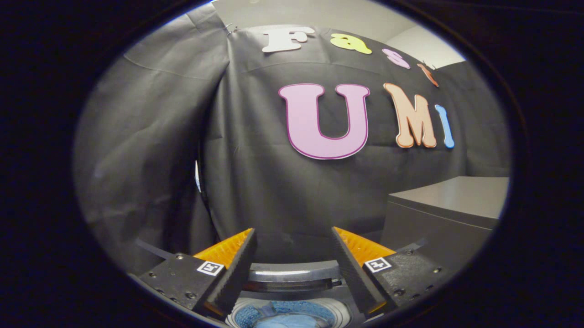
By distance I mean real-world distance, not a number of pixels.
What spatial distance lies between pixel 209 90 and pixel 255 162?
0.297 meters

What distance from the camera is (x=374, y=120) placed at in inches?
16.06

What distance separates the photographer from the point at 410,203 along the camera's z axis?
0.177 meters

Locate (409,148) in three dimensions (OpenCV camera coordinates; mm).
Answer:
(407, -90, 416)

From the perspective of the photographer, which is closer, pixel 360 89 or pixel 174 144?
pixel 174 144

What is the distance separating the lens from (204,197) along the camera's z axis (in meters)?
0.361

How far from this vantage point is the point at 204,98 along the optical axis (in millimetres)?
316

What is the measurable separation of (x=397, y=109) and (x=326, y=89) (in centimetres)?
26.4

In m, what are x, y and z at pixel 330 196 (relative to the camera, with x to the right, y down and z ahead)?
(0.101, 0.089, 0.421)

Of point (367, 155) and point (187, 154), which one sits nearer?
point (187, 154)

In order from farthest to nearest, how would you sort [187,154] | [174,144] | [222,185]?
[222,185], [187,154], [174,144]

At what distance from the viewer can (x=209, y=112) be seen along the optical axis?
1.171 ft

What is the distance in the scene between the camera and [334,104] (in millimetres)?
411

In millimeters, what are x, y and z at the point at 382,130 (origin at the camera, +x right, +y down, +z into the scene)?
(279, -147, 410)

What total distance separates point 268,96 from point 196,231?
50.6cm

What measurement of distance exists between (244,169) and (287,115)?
0.729ft

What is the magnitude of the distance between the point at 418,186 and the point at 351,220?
1.028ft

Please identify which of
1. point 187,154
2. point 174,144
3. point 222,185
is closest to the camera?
point 174,144

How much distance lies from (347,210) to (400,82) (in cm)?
65.9

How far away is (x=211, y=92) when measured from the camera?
0.338 m

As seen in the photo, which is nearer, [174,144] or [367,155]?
[174,144]

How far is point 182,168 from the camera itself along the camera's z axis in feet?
0.924

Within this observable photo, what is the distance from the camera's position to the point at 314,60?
1.336 feet
